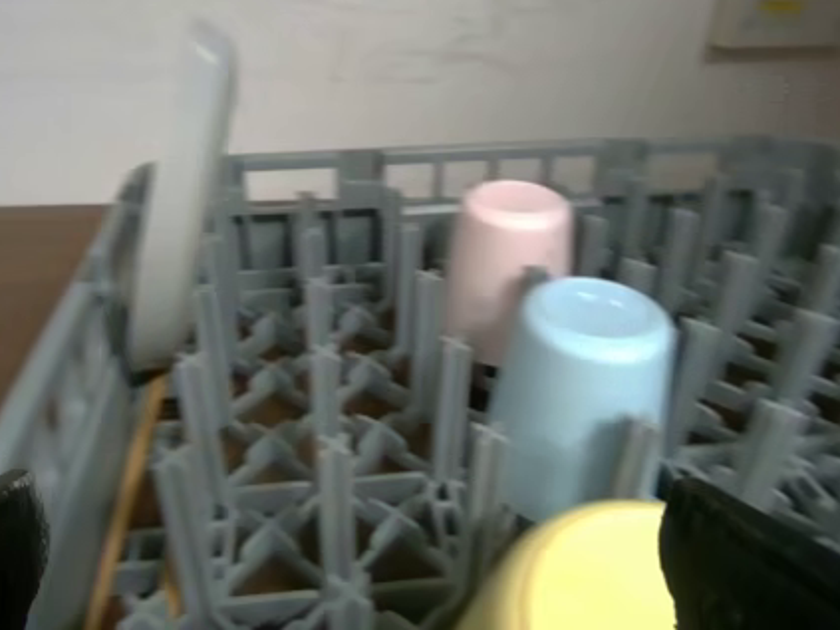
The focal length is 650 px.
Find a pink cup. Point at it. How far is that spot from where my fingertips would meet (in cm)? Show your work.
Where the fingertips would meet: pixel (348, 507), depth ≈ 9.5 cm
Pink cup: pixel (511, 233), depth ≈ 32.4 cm
Forward = object depth − fingertip depth = 32.4 − 9.5 = 22.9 cm
Right of the fingertips ≈ 8.1 cm
Down from the fingertips ≈ -5.3 cm
Straight-line distance = √(forward² + right² + down²) = √(22.9² + 8.1² + (-5.3)²) = 24.9 cm
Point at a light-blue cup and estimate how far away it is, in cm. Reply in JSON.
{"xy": [586, 368], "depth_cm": 23.1}
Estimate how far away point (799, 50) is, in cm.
58.7
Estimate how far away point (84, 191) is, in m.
0.620
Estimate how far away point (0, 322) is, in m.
0.448
